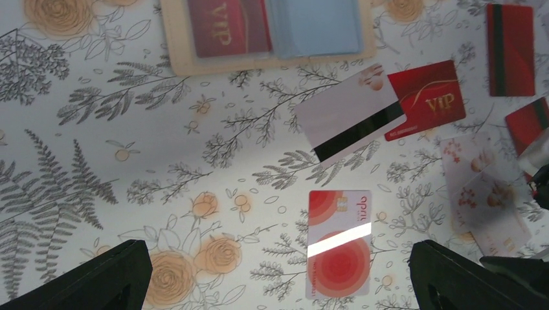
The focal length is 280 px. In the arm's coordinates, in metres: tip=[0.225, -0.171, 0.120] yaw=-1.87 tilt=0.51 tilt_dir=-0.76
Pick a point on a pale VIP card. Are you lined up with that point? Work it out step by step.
Pale VIP card: at (340, 208)
Going straight down, the gripper lands at: (244, 204)
Gap right in the picture ≈ 0.076 m
Gap up in the picture ≈ -0.007 m
Picture right, in the arm's axes = (cos(yaw), sin(yaw)) = (cos(-1.87), sin(-1.87)) = (-0.295, -0.956)
Picture up, in the arm's axes = (-sin(yaw), cos(yaw)) = (0.956, -0.295)
Move = gap right × picture right + gap up × picture up = 0.076 × (-0.295, -0.956) + (-0.007) × (0.956, -0.295) = (-0.029, -0.071) m
Target = tip + move = (0.225, -0.171) + (-0.029, -0.071) = (0.196, -0.242) m
Length of the move = √((-0.029)² + (-0.071)²) = 0.077 m
Lined up (within 0.02 m)? 0.077 ≥ 0.02, so no
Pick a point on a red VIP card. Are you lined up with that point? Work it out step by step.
Red VIP card: at (426, 85)
Going straight down, the gripper lands at: (244, 204)
Gap right in the picture ≈ 0.159 m
Gap up in the picture ≈ 0.095 m
Picture right, in the arm's axes = (cos(yaw), sin(yaw)) = (cos(-1.87), sin(-1.87)) = (-0.295, -0.956)
Picture up, in the arm's axes = (-sin(yaw), cos(yaw)) = (0.956, -0.295)
Move = gap right × picture right + gap up × picture up = 0.159 × (-0.295, -0.956) + 0.095 × (0.956, -0.295) = (0.044, -0.180) m
Target = tip + move = (0.225, -0.171) + (0.044, -0.180) = (0.269, -0.351) m
Length of the move = √(0.044² + (-0.180)²) = 0.185 m
Lined up (within 0.02 m)? 0.185 ≥ 0.02, so no
